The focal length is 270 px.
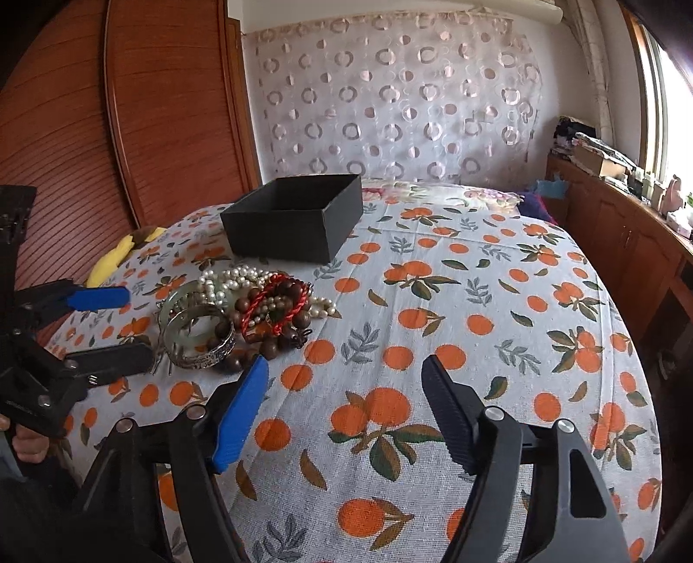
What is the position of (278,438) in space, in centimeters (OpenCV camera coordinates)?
(-3.7, 8.2, 13.1)

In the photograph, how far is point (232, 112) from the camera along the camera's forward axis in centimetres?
108.6

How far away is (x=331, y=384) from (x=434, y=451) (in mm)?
73

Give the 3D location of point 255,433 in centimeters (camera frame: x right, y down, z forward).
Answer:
(-5.2, 8.2, 13.3)

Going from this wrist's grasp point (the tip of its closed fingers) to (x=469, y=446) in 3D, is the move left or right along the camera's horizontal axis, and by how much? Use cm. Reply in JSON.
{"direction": "right", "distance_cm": 3.4}

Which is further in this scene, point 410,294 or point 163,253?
point 163,253

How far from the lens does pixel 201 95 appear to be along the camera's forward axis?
33.69 inches

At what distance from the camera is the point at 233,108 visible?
1076 millimetres

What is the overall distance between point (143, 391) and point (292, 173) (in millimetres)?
2388

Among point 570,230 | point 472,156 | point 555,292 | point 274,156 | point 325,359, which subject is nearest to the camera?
point 325,359

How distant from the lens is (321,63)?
5.035 feet

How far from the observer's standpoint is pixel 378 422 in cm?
13.5

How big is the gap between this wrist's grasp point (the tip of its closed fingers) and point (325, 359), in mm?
47

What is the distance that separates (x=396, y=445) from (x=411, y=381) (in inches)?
1.68

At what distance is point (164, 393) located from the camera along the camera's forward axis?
15.4 centimetres

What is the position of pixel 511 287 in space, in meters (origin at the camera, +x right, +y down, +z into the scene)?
(0.151, -0.004, 0.209)

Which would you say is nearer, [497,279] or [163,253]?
[497,279]

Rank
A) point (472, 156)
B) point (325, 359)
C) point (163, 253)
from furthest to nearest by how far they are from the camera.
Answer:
point (472, 156), point (163, 253), point (325, 359)

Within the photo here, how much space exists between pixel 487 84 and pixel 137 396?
2.316m

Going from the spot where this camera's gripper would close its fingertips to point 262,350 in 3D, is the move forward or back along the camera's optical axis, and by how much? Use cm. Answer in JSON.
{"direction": "forward", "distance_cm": 4.3}

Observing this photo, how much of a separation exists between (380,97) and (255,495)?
223.4 centimetres

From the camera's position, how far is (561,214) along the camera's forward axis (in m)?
1.308

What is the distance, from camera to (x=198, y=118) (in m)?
0.897

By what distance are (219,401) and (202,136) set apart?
131.7 centimetres

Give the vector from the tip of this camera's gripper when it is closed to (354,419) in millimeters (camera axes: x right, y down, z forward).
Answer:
(4, 35, 9)

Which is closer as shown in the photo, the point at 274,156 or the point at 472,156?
the point at 472,156

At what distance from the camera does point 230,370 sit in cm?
16.8
